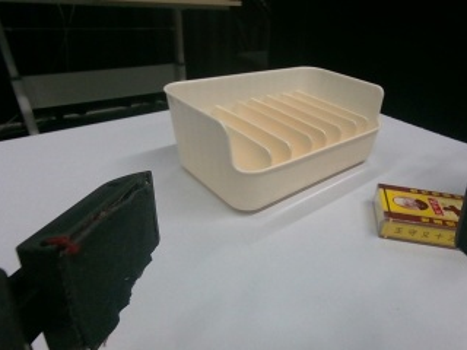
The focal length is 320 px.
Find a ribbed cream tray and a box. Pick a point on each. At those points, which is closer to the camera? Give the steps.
Ribbed cream tray: pixel (276, 127), depth ≈ 34.1 cm
Box: pixel (418, 213), depth ≈ 28.4 cm
Comparison: 28.4 < 34.1
Answer: box
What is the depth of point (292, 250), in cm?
26.5
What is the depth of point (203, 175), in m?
0.321
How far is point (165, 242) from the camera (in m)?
0.261
